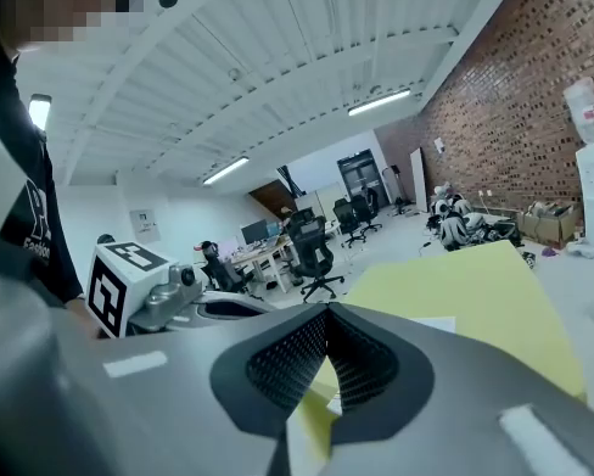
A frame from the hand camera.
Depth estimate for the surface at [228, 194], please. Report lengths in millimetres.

5238 millimetres

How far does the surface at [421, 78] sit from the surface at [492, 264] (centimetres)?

427.4 centimetres

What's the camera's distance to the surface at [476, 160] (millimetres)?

1969 millimetres

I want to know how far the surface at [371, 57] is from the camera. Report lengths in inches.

62.9 inches

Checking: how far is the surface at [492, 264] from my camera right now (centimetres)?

37.5 centimetres

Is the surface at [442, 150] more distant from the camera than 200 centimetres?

yes

